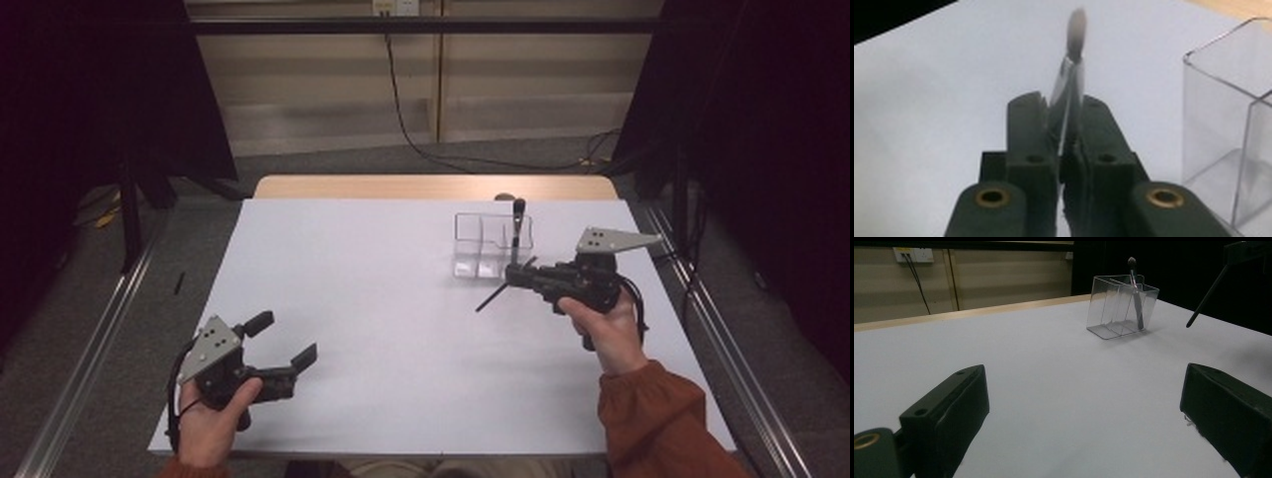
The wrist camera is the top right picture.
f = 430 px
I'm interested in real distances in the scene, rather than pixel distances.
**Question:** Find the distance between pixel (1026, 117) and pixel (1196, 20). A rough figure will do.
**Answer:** About 39 centimeters

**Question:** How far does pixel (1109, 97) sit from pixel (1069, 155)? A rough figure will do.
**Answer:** About 29 centimeters

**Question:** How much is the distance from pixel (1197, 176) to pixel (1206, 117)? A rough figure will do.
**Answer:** About 5 centimeters

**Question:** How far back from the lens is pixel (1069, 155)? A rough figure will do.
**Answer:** About 9 centimeters

